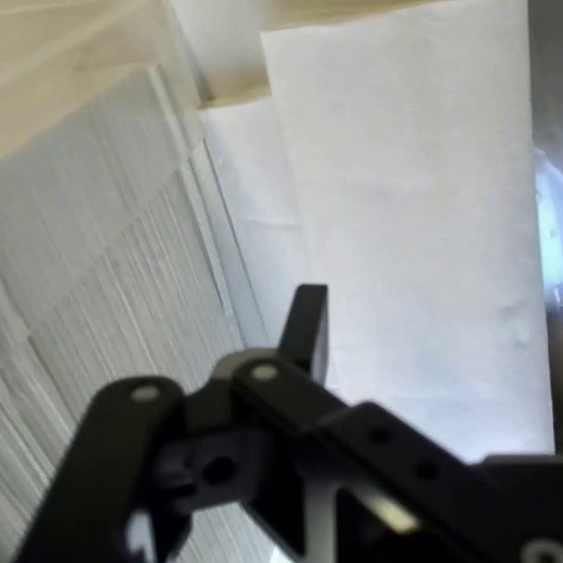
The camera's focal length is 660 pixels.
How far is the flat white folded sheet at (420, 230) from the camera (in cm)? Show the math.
Physical size ≈ 7.9 cm
Endpoints: (308, 242), (536, 218)
Size in the image = √((536 − 308)² + (242 − 218)²) = 229 px
Depth = focal length × physical size / size in the image = 660 × 7.9 / 229 = 22.8 cm
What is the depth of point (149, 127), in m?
0.215
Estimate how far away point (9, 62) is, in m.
0.229
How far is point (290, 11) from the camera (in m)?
0.209
